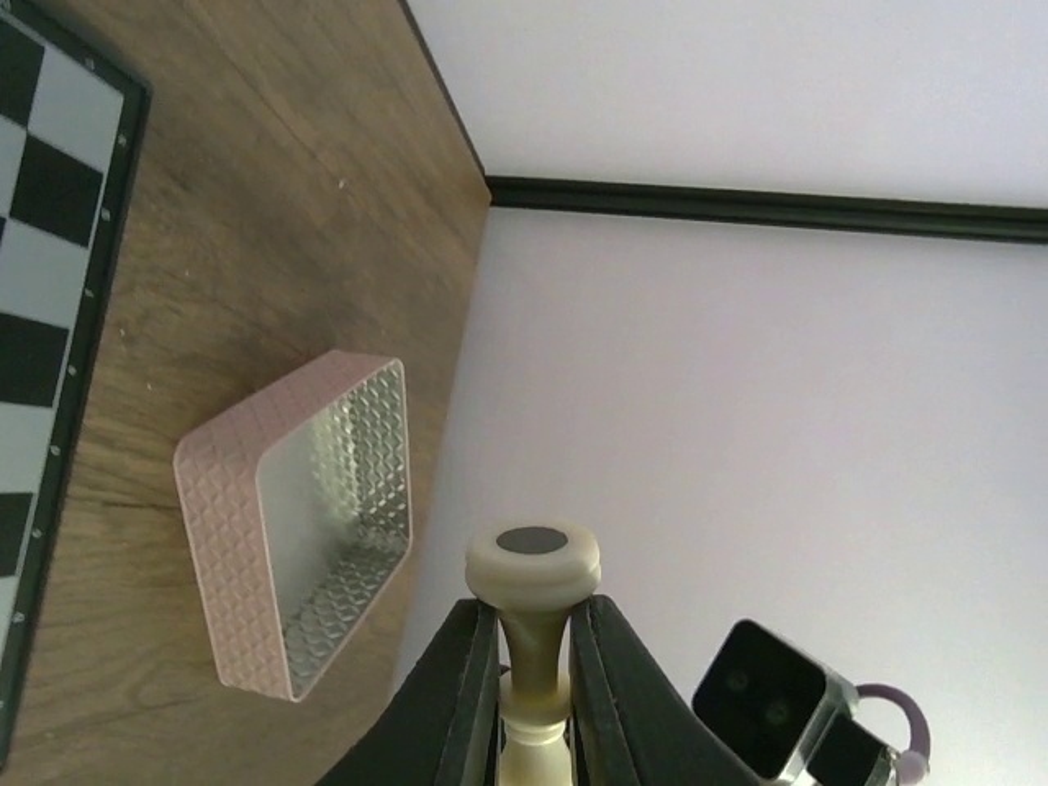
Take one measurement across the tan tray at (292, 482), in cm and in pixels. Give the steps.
Real span ≈ 19.6 cm
Edge pixels: (287, 377), (302, 698)
Span in the image = sqrt((302 - 287)^2 + (698 - 377)^2) = 321 px
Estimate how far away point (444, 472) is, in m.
0.756
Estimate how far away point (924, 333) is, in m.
0.700
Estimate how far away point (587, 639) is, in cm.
7.7
